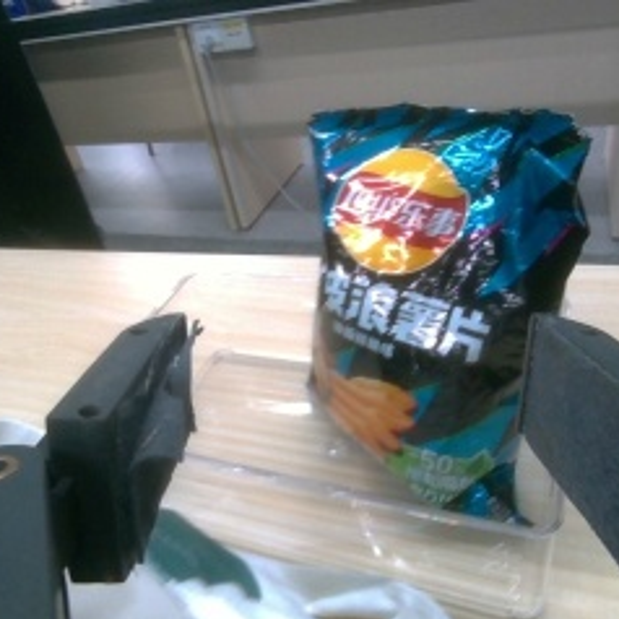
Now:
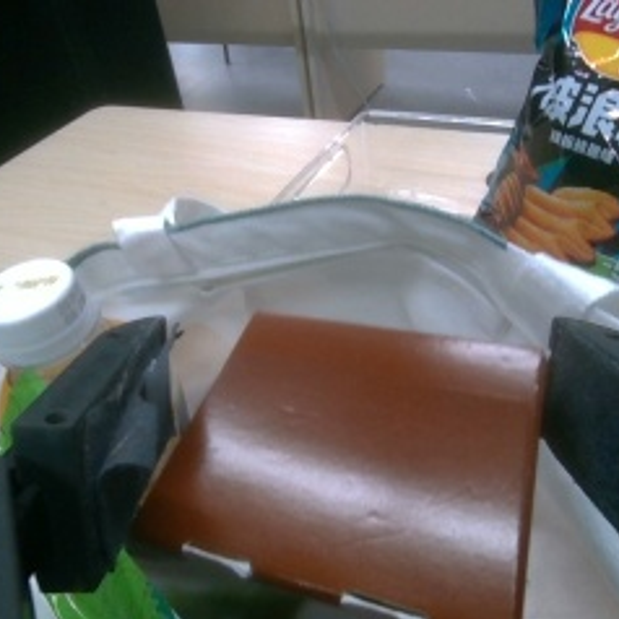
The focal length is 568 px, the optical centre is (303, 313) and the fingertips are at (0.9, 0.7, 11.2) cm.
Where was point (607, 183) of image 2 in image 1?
[393, 376]
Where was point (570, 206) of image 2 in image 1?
[367, 395]
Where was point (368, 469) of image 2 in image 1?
out of view
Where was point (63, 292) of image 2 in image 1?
out of view
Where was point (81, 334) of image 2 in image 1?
out of view
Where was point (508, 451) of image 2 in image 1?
out of view
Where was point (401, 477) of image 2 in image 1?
out of view
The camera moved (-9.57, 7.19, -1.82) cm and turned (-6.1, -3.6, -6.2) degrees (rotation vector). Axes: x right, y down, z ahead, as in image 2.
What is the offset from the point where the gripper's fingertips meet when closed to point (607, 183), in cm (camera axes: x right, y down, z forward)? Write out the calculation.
Match in image 1: (393, 376)
Lens distortion: small
Corrected for the turn = (393, 376) rotated by (6.1, 3.6, 6.2) degrees = (425, 327)
Shift in x = 425 - 607 = -182 px
Pixels from centre = 425 - 303 = 122 px
Depth = (focal length * move right - pixels from centre * move ahead) / shift = (568 * (-9.57) - 122 * (-1.82)) / (-182) = (-5435.76 - (-222.04)) / (-182) = -5213.72 / (-182) = 28.6 cm
Right of the camera = (x - centre x) * depth / focal length = (607 - 303) * 28.6 / 568 = 15.3 cm
Down from the camera = (y - centre y) * depth / focal length = (183 - 313) * 28.6 / 568 = -6.5 cm
From the fingertips = (right, down, depth) - fingertips = (15.3, -6.5, 28.6) - (0.9, 0.7, 11.2) = (14.4, -7.2, 17.4) cm
Between the fingers? no
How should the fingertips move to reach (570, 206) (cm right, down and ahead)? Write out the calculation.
Match in image 1: (367, 395)
Lens distortion: small
Corrected for the turn = (367, 395) rotated by (6.1, 3.6, 6.2) degrees = (397, 343)
Shift in x = 397 - 570 = -173 px
Pixels from centre = 397 - 303 = 94 px
Depth = (focal length * move right - pixels from centre * move ahead) / shift = (568 * (-9.57) - 94 * (-1.82)) / (-173) = (-5435.76 - (-171.08)) / (-173) = -5264.68 / (-173) = 30.4 cm
Right of the camera: about 14.5 cm
Down from the camera: about -5.8 cm
From the fingertips = (right, down, depth) - fingertips = (14.5, -5.8, 30.4) - (0.9, 0.7, 11.2) = (13.6, -6.5, 19.2) cm
Between the fingers? no
